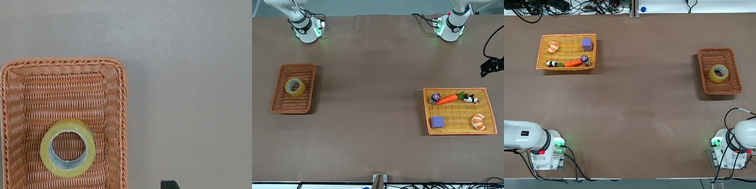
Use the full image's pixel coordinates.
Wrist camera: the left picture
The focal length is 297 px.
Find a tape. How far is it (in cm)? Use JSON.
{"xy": [47, 151], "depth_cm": 58.7}
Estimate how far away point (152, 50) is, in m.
0.627
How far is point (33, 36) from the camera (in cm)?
61.5
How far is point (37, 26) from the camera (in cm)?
61.4
